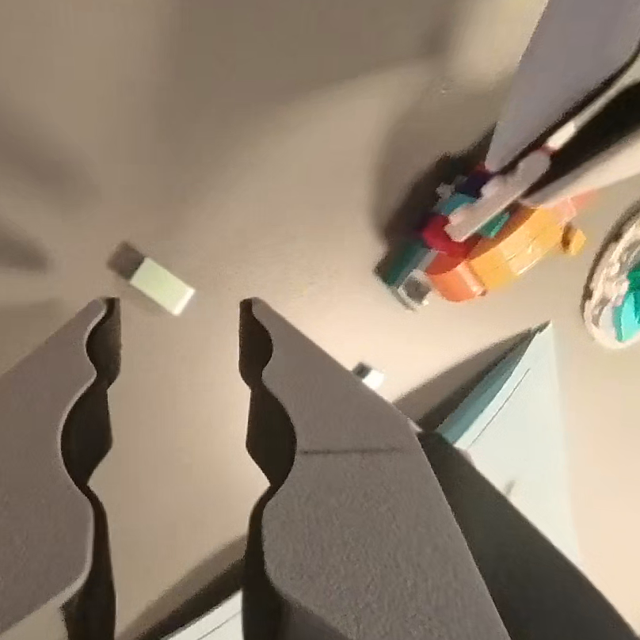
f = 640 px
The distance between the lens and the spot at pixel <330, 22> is 17 centimeters.
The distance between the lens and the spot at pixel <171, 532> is 20 centimeters.
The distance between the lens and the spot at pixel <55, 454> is 8 centimeters.
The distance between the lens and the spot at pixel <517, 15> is 21 centimeters.
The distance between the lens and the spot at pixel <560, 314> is 28 centimeters.
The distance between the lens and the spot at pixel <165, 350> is 17 centimeters.
